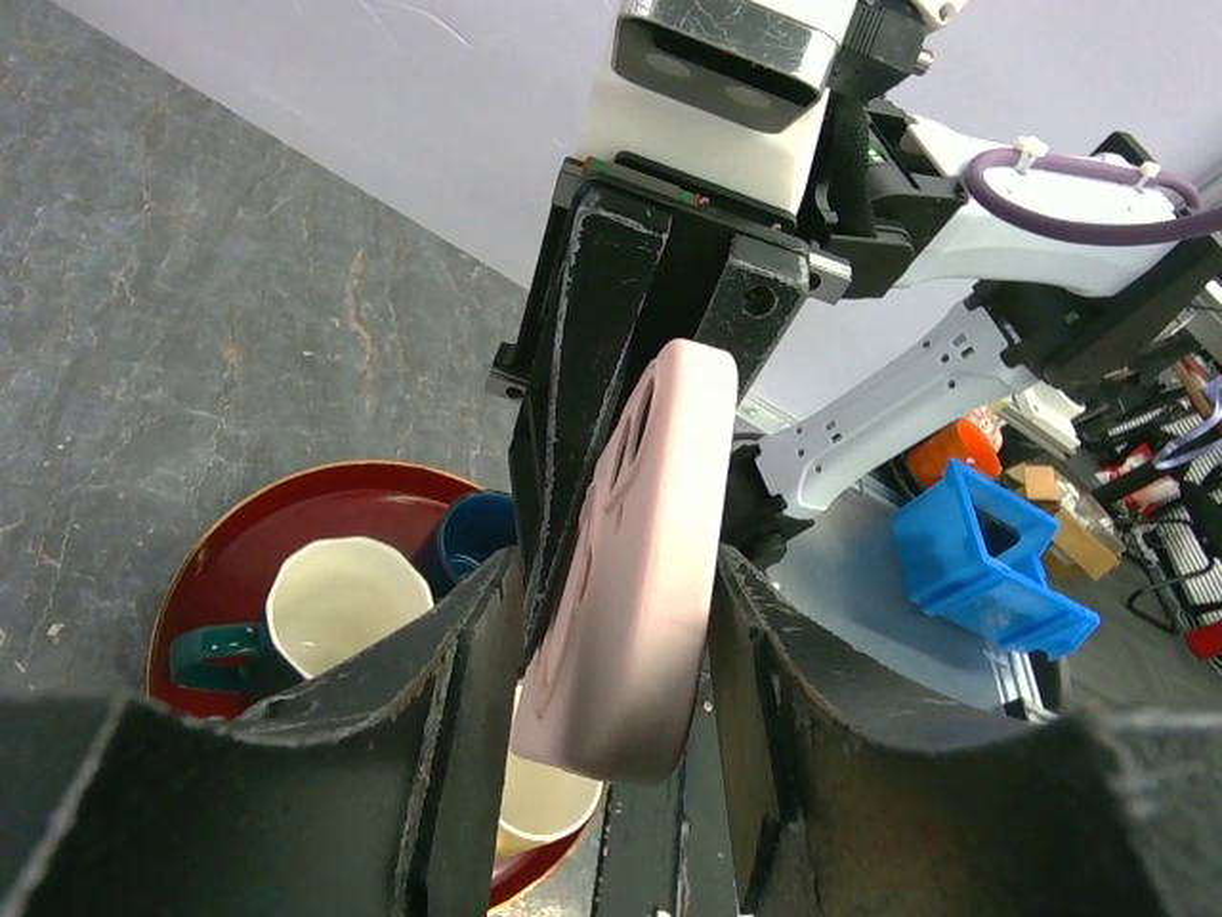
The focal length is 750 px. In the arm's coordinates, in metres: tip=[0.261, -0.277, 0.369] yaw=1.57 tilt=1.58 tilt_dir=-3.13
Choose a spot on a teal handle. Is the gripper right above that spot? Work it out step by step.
Teal handle: at (197, 650)
Going straight down, the gripper lands at: (613, 554)
Gap right in the picture ≈ -0.072 m
Gap up in the picture ≈ 0.072 m, after correcting for the viewing angle (in raw pixels, the point is below the landing spot)
Picture right, in the arm's axes = (cos(yaw), sin(yaw)) = (cos(1.57), sin(1.57)) = (0.001, 1.000)
Picture up, in the arm's axes = (-sin(yaw), cos(yaw)) = (-1.000, 0.001)
Move = gap right · picture right + gap up · picture up = -0.072 · (0.001, 1.000) + 0.072 · (-1.000, 0.001) = (-0.072, -0.072) m
Goal = tip + move = (0.261, -0.277) + (-0.072, -0.072) = (0.189, -0.349) m
Distance to move = √((-0.072)² + (-0.072)²) = 0.102 m
Lined up (within 0.02 m)? 0.102 ≥ 0.02, so no
